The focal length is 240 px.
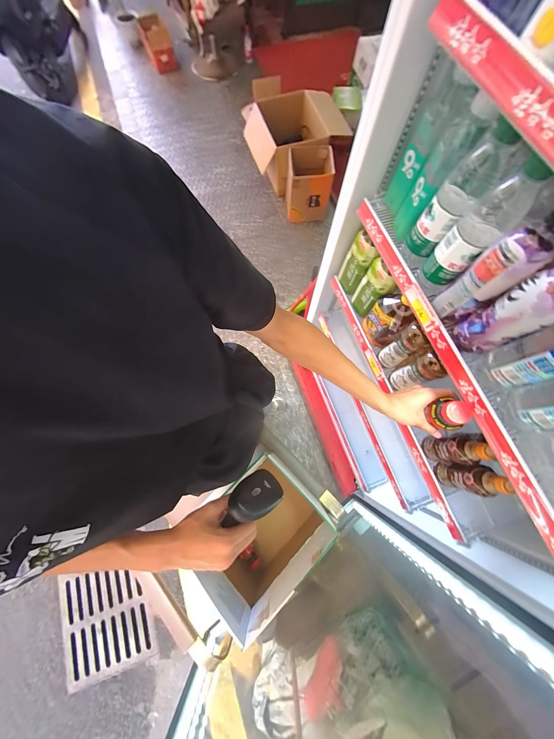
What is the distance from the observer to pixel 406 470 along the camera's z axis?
109.7 cm

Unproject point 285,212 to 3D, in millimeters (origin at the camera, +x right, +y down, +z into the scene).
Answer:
(71, -1285, 1973)

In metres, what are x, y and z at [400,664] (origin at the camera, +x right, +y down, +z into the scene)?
(0.538, 1.285, 1.051)

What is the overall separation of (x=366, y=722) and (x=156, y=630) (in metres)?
1.112

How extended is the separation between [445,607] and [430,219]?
1921 mm

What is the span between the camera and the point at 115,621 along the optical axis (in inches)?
52.82

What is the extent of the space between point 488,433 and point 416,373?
181 mm

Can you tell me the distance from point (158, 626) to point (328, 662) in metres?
0.934

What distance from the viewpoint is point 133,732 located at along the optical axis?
124.8 centimetres

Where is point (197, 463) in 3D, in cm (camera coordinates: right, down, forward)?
(-13.7, 16.2, 41.5)

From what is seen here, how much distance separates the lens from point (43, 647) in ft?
4.253

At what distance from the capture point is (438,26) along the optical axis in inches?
11.44

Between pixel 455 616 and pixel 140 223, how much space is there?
2.050 meters

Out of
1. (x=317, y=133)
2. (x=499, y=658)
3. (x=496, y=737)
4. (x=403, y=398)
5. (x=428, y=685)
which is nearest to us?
(x=403, y=398)

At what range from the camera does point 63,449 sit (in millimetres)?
185

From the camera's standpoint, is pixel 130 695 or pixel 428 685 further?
pixel 130 695

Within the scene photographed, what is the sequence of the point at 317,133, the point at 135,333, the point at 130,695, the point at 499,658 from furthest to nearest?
1. the point at 317,133
2. the point at 130,695
3. the point at 499,658
4. the point at 135,333

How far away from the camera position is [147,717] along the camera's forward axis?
1.258 m

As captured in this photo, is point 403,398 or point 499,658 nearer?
point 403,398

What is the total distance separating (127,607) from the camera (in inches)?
53.98

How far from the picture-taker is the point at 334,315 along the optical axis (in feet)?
3.438

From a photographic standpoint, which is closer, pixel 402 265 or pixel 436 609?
pixel 402 265

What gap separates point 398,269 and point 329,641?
1799 millimetres
